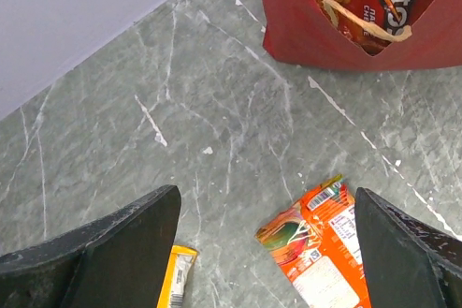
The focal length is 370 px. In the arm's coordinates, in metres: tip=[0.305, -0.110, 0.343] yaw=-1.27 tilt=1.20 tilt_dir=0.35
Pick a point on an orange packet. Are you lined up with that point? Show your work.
Orange packet: pixel (311, 241)
Going straight down, the gripper lands at: (318, 248)
Error right in the image ≈ -0.008 m
Error up in the image ≈ 0.008 m
Image right, in the arm's axes = (cos(yaw), sin(yaw)) = (cos(-1.27), sin(-1.27)) = (0.296, -0.955)
Image up, in the arm's axes = (-sin(yaw), cos(yaw)) = (0.955, 0.296)
Move = error right * image right + error up * image up = -0.008 * (0.296, -0.955) + 0.008 * (0.955, 0.296) = (0.005, 0.010) m
Target = tip + move = (0.305, -0.110) + (0.005, 0.010) = (0.310, -0.100) m
Distance to move = sqrt(0.005^2 + 0.010^2) = 0.011 m
Lined up (within 0.02 m)? 0.011 < 0.02, so yes
